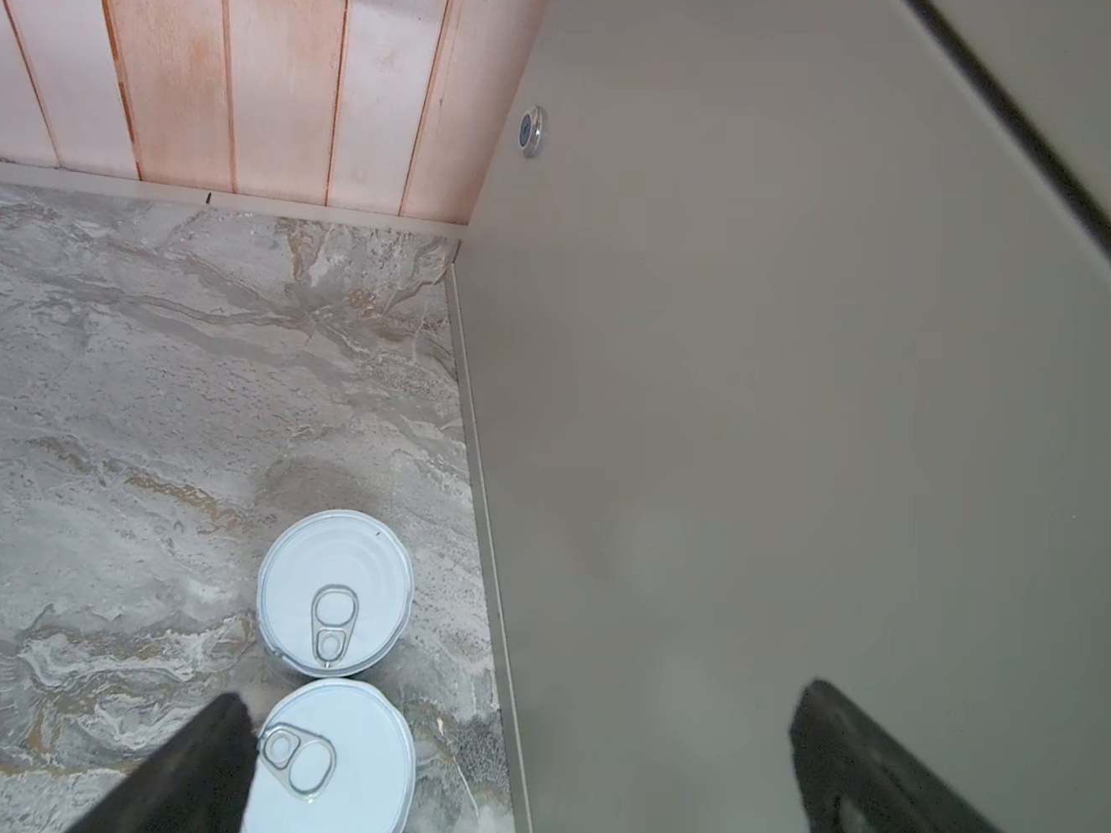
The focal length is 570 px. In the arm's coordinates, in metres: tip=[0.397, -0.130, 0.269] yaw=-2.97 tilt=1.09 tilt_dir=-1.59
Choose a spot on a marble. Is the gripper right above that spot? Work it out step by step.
Marble: at (51, 391)
Spot straight below the gripper: (364, 776)
Error right in the picture ≈ -0.197 m
Error up in the picture ≈ 0.180 m
Picture right, in the arm's axes = (cos(yaw), sin(yaw)) = (cos(-2.97), sin(-2.97)) = (-0.985, -0.171)
Picture up, in the arm's axes = (-sin(yaw), cos(yaw)) = (0.171, -0.985)
Move = error right * picture right + error up * picture up = -0.197 * (-0.985, -0.171) + 0.180 * (0.171, -0.985) = (0.225, -0.144) m
Target = tip + move = (0.397, -0.130) + (0.225, -0.144) = (0.622, -0.274) m
Distance to move = sqrt(0.225^2 + (-0.144)^2) = 0.267 m
Lined up (within 0.02 m)? 0.267 >= 0.02, so no
